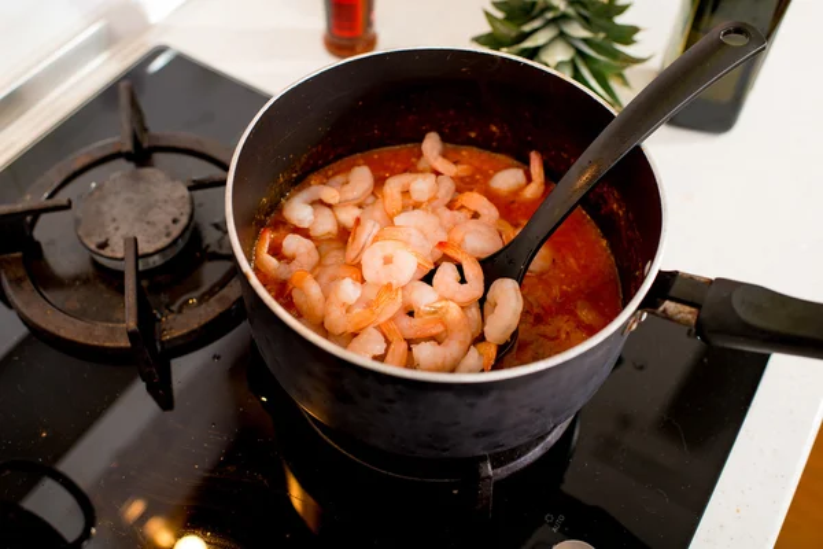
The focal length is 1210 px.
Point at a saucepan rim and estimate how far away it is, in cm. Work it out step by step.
Pixel: (414, 372)
Opposite edges: (229, 212), (645, 294)
Size in the image = sqrt((645 - 229)**2 + (294 - 212)**2) = 424 px
Real size ~ 16.3 cm
Depth = focal length * real size / size in the image = 1210 * 16.3 / 424 = 46.5 cm
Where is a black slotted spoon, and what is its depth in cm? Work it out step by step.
Pixel: (623, 140)
Opposite edges: (486, 291), (741, 22)
Size in the image = sqrt((741 - 486)**2 + (291 - 22)**2) = 371 px
Real size ~ 15.9 cm
Depth = focal length * real size / size in the image = 1210 * 15.9 / 371 = 51.9 cm
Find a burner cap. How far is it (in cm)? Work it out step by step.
Pixel: (136, 217)
Opposite edges: (77, 229), (192, 206)
Size in the image = sqrt((192 - 77)**2 + (229 - 206)**2) = 117 px
Real size ~ 5.9 cm
Depth = focal length * real size / size in the image = 1210 * 5.9 / 117 = 61.0 cm
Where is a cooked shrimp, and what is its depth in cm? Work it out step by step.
Pixel: (449, 343)
Opposite edges: (434, 371), (454, 302)
Size in the image = sqrt((454 - 434)**2 + (371 - 302)**2) = 72 px
Real size ~ 3.1 cm
Depth = focal length * real size / size in the image = 1210 * 3.1 / 72 = 52.1 cm
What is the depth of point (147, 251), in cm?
59.1
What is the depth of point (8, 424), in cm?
56.4
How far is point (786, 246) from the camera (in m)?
0.651
